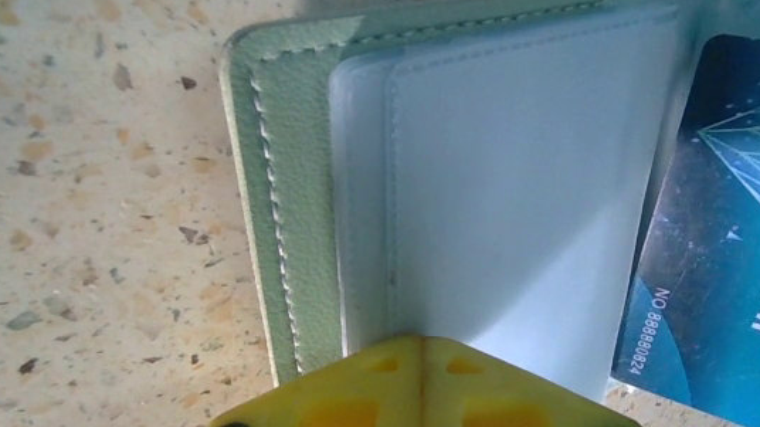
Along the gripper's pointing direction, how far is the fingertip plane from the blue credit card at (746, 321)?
approximately 1.4cm
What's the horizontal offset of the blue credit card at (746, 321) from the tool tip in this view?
6.3cm right
